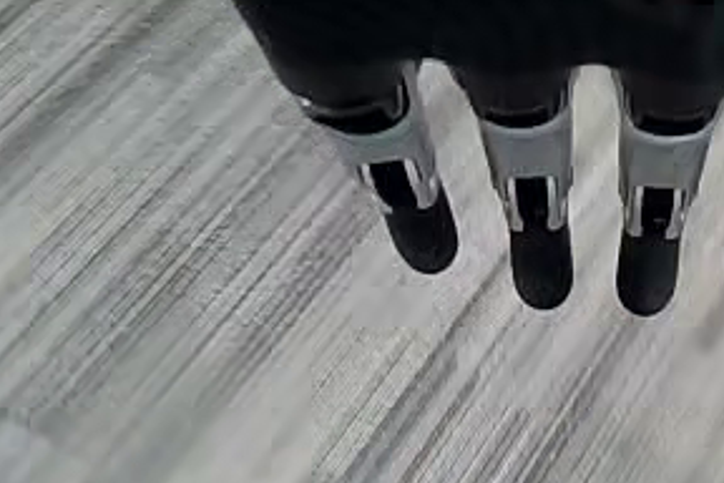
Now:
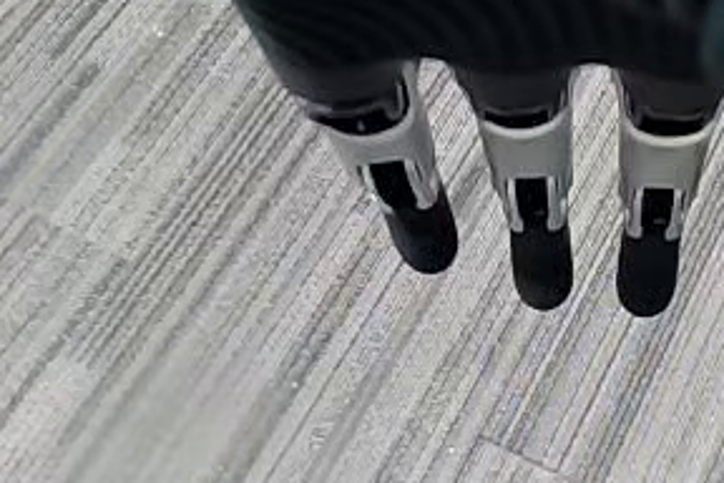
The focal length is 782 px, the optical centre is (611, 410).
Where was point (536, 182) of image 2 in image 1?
on the gripper
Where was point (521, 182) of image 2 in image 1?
on the gripper
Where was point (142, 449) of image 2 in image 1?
out of view
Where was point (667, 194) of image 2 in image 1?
on the gripper
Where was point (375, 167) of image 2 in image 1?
on the gripper
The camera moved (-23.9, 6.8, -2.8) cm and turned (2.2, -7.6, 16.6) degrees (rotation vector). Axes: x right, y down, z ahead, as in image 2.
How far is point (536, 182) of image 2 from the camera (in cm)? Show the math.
Same point in image 1: it moves with the camera, so can't triangulate
Depth by eye ~ 16.2 cm
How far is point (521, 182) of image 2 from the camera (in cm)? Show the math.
Same point in image 1: it moves with the camera, so can't triangulate
Depth by eye ~ 16.2 cm
